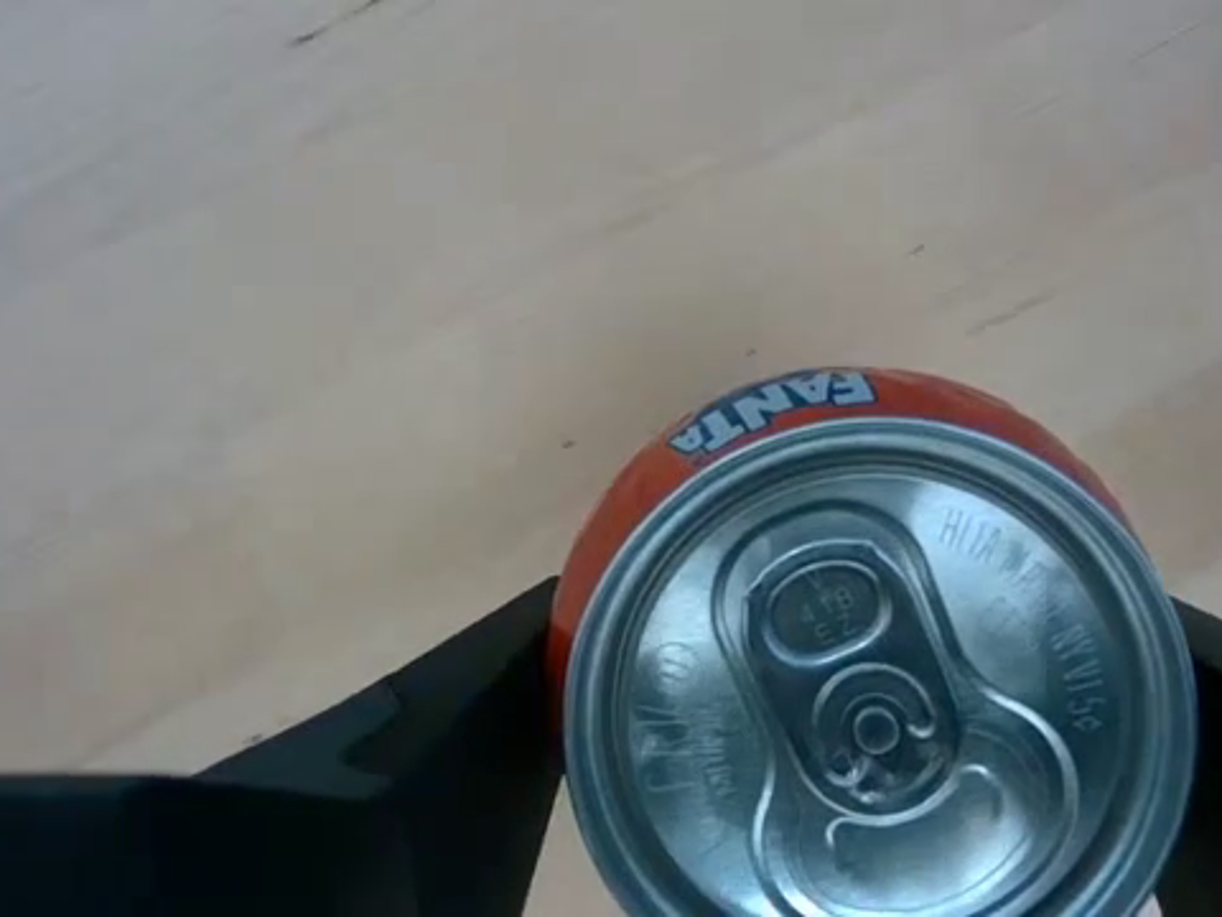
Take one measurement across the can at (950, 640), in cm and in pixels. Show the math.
Real span: about 5.8 cm
Endpoints: (551, 640), (1182, 640)
Span in pixels = 1182 - 551 = 631 px
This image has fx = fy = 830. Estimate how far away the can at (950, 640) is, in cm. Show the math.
Depth = focal length * real span / span in pixels = 830 * 5.8 / 631 = 7.6 cm
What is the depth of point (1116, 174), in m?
0.185
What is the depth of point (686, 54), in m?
0.170
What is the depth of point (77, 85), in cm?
15.6
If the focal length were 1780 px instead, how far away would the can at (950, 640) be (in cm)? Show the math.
Depth = focal length * real span / span in pixels = 1780 * 5.8 / 631 = 16.4 cm
